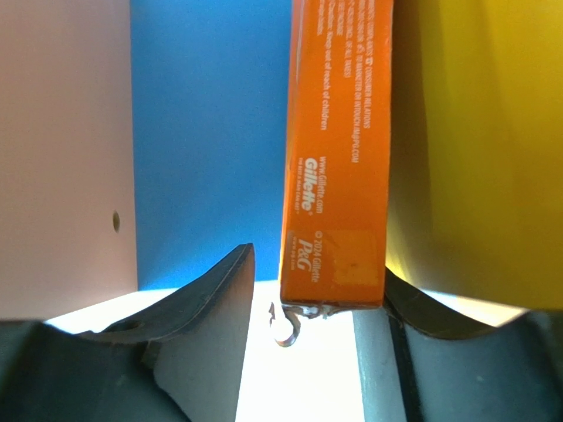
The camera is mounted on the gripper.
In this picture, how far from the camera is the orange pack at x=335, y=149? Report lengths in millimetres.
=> around 92 millimetres
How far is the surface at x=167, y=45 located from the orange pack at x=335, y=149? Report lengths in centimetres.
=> around 17 centimetres
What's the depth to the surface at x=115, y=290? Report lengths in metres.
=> around 0.19 metres
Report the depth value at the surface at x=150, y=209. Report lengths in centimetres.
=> around 21 centimetres
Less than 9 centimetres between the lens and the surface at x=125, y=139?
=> no
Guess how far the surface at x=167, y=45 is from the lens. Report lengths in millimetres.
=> around 220 millimetres
